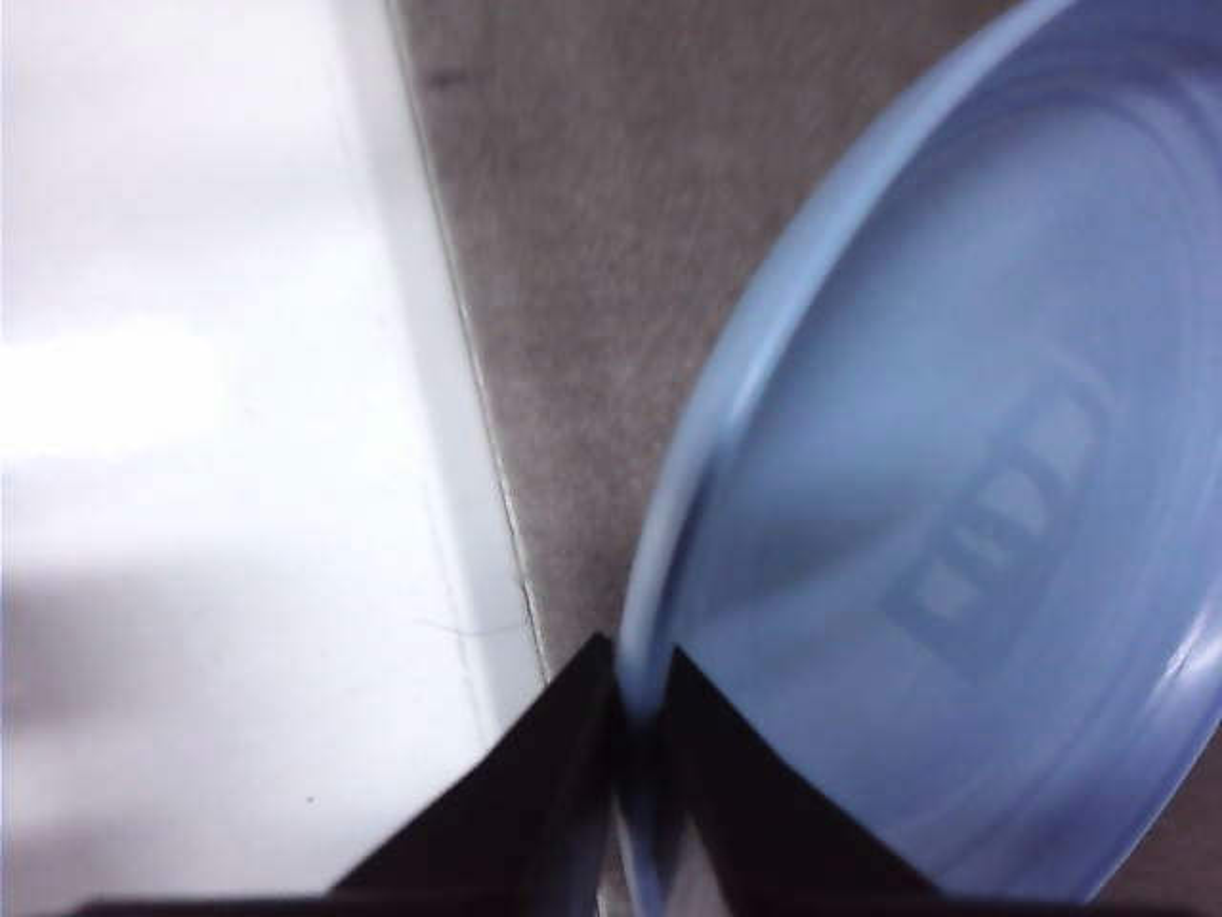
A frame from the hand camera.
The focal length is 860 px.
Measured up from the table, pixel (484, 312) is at 0.0 centimetres.
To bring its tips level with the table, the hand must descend 7.2 centimetres.
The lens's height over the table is 19.4 centimetres.
